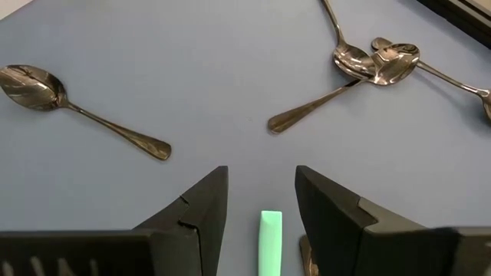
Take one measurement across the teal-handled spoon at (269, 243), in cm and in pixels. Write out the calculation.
Actual size ≈ 2.0 cm
Opposite edges: (258, 243), (281, 243)
Size in pixels = 281 − 258 = 23 px
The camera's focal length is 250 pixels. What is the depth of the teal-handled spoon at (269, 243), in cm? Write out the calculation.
Depth = focal length × actual size ÷ size in pixels = 250 × 2.0 ÷ 23 = 21.7 cm
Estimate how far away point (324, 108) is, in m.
0.254
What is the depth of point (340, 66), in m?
0.257
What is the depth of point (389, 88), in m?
0.262
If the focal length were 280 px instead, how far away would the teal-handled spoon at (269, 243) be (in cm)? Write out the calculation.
Depth = focal length × actual size ÷ size in pixels = 280 × 2.0 ÷ 23 = 24.3 cm
